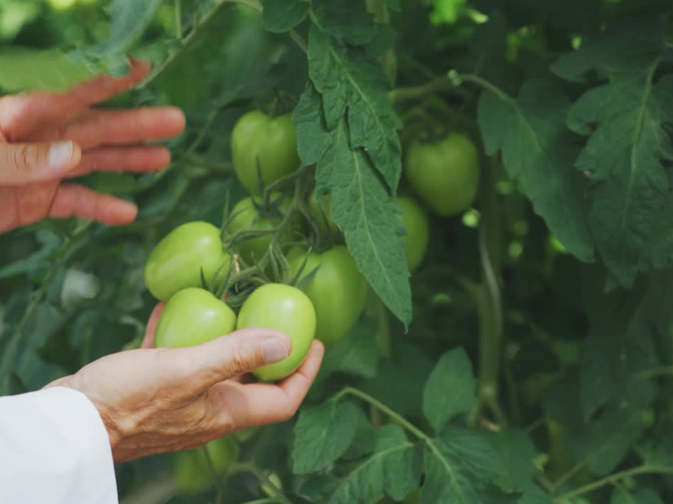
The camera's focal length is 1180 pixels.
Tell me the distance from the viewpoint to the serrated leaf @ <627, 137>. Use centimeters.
71.2

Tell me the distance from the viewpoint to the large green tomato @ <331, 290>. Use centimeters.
73.3

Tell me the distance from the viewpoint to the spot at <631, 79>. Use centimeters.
73.3

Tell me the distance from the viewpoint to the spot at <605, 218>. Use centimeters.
71.0

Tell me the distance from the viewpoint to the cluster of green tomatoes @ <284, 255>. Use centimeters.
75.3

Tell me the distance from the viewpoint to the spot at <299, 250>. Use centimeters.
74.8

